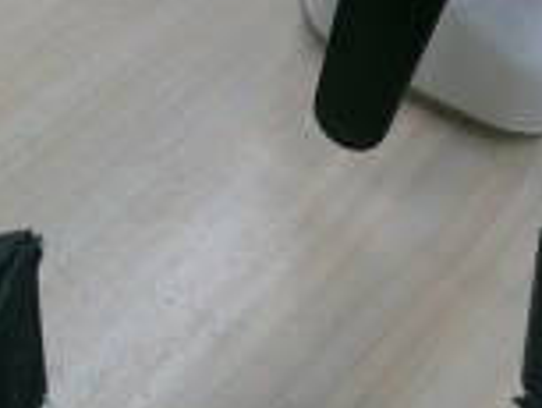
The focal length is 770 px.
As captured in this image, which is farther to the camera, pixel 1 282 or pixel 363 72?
pixel 363 72

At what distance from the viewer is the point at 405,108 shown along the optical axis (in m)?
0.18

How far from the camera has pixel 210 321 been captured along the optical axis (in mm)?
148

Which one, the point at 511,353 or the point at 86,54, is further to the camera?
the point at 86,54

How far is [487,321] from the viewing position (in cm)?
15.5

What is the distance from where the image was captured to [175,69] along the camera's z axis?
0.18 m

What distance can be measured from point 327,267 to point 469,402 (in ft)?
0.12

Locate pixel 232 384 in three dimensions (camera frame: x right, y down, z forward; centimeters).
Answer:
(-0.7, 3.3, 14.1)

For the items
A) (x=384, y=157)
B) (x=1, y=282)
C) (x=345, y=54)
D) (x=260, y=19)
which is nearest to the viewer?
(x=1, y=282)

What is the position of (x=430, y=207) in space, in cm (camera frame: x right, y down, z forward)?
(3.4, 0.1, 16.9)

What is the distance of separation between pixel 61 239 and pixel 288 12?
0.09 meters

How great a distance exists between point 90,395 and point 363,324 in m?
0.05

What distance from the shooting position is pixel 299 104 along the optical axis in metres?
0.18

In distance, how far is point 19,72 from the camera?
0.582 ft

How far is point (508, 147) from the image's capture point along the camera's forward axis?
18.1cm

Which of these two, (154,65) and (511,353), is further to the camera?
(154,65)

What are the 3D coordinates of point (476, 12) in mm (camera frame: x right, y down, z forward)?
(40, -38, 155)

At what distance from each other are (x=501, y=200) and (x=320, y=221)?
41 mm

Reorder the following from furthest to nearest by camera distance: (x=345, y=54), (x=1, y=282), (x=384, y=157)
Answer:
1. (x=384, y=157)
2. (x=345, y=54)
3. (x=1, y=282)

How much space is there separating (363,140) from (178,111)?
4.9 cm

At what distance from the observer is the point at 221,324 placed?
0.484 ft

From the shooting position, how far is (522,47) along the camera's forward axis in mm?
158

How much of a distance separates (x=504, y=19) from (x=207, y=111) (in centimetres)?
6.6
